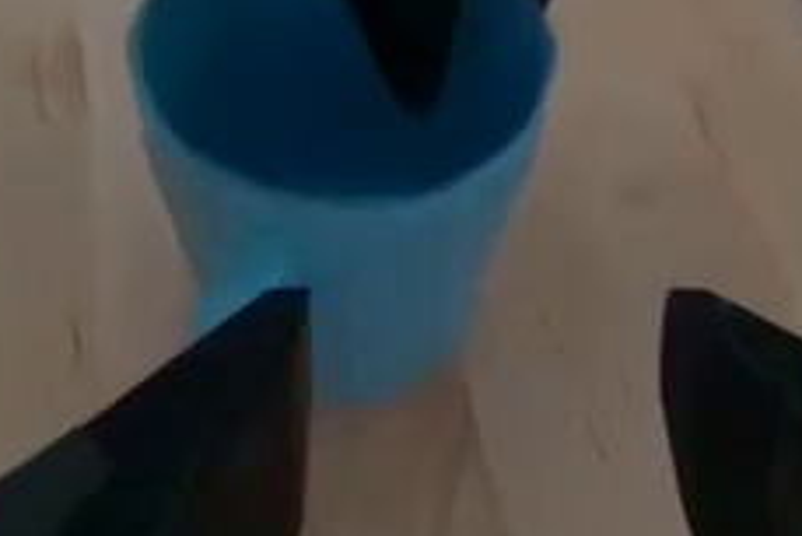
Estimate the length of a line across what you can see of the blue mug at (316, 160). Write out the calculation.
Real span ~ 7.2 cm
Opposite edges: (146, 130), (515, 195)
Apparent span = sqrt((515 - 146)**2 + (195 - 130)**2) = 375 px
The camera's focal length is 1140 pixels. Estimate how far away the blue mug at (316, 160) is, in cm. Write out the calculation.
Depth = focal length * real span / apparent span = 1140 * 7.2 / 375 = 21.9 cm
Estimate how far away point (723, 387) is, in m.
0.091
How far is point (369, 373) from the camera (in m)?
0.266
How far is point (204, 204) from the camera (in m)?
0.214
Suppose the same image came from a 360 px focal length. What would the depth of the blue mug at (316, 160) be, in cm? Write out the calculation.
Depth = focal length * real span / apparent span = 360 * 7.2 / 375 = 6.9 cm
